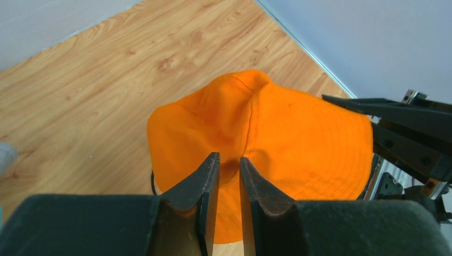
Input: What's the spacing between the jaw tips and the orange hat at 277,128? Reply in plain English.
Output: The orange hat at 277,128 lies roughly 5.0 centimetres from the fingertips.
